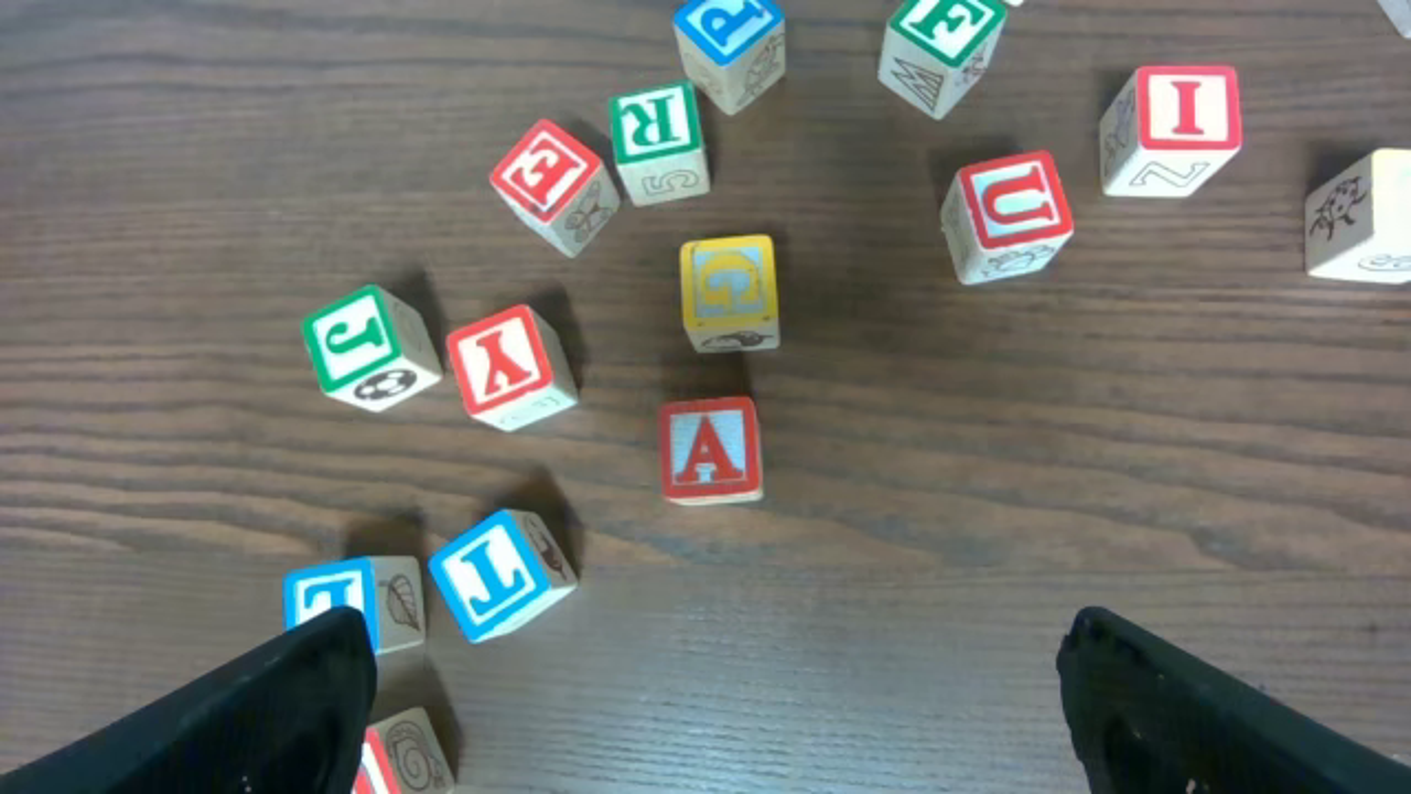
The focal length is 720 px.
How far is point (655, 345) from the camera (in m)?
0.26
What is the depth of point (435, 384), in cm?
26.6
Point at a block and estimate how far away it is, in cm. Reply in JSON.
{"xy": [1173, 129], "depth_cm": 22.3}
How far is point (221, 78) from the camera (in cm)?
30.8
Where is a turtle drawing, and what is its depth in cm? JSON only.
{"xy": [1334, 212], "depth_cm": 22.8}
